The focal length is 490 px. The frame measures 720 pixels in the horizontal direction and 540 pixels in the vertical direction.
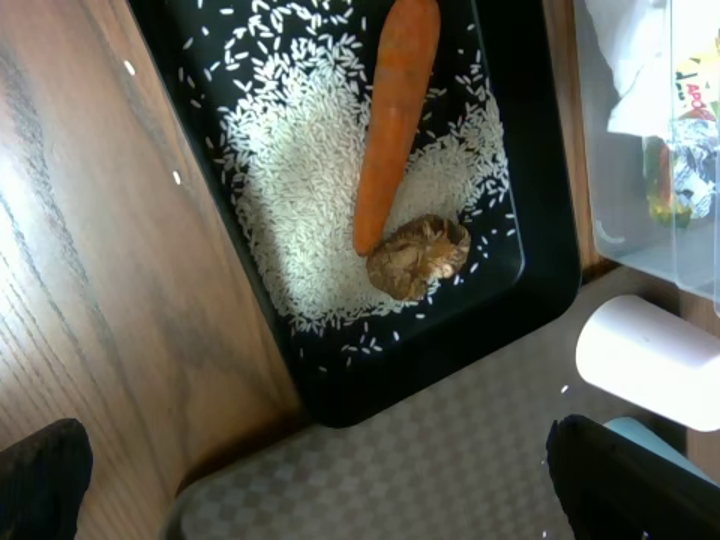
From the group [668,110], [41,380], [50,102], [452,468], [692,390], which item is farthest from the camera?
[452,468]

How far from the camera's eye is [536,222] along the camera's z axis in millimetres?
318

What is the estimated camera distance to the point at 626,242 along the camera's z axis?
0.342m

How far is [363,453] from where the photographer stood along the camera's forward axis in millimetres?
335

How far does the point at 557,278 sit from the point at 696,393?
0.112 m

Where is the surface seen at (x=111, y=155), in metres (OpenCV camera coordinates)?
(-0.121, -0.056, 0.227)

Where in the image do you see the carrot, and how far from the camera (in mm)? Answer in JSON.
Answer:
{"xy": [392, 122], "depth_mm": 249}

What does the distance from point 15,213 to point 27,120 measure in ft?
0.144

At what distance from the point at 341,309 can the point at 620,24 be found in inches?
9.16

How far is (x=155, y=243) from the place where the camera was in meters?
0.247

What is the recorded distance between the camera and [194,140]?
0.745 feet

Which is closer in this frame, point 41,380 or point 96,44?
point 96,44

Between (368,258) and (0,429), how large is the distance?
0.220 m

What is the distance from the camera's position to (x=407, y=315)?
12.44 inches

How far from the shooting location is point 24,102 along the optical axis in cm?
20.7

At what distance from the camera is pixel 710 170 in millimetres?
269

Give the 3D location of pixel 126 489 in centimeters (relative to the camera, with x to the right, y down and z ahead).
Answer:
(-14.1, 13.2, 28.1)

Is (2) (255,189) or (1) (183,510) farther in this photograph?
(1) (183,510)
